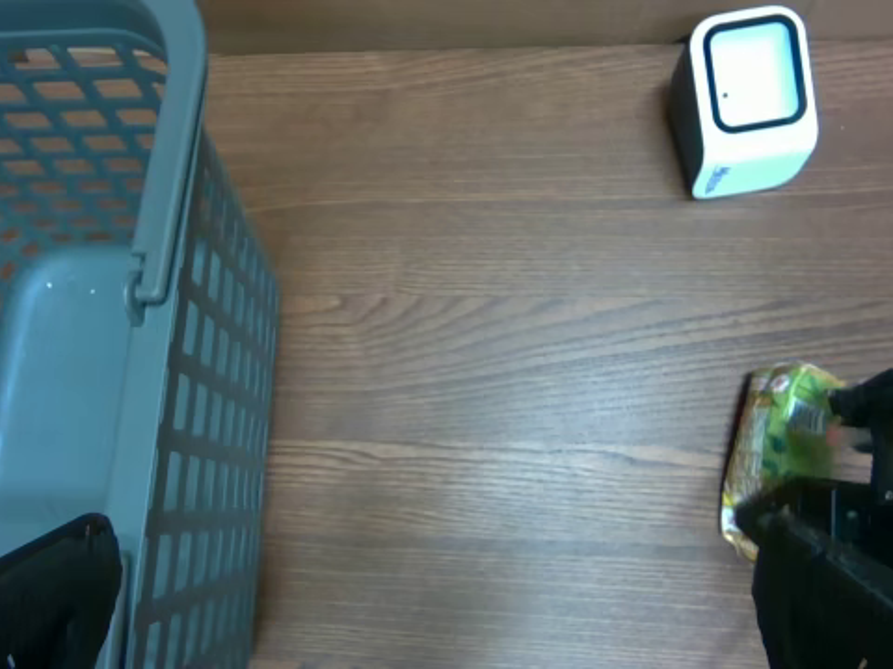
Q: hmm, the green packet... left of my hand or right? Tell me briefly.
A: right
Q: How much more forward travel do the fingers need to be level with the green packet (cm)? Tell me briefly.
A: The green packet: 27.9 cm.
